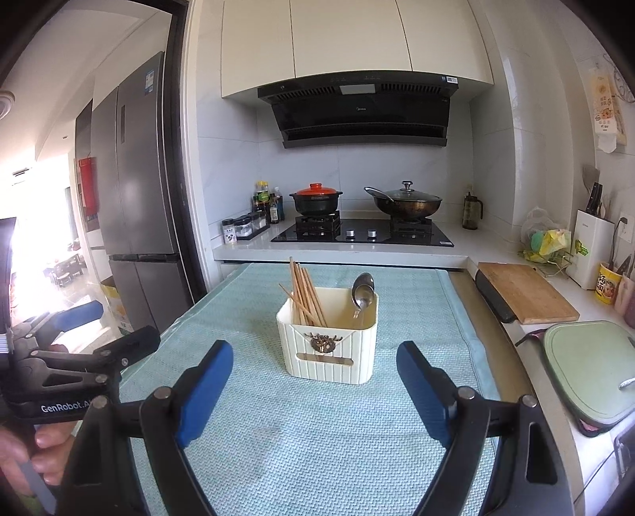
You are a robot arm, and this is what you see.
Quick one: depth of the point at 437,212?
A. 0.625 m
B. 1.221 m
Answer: B
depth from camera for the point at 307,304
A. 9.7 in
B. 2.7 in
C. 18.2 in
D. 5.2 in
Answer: C
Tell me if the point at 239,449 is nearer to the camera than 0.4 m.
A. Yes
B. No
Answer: A
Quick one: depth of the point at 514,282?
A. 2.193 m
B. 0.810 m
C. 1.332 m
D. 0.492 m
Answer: D
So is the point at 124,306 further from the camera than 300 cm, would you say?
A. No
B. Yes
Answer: A
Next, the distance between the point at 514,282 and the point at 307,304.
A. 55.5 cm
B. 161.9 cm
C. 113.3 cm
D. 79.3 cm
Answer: A
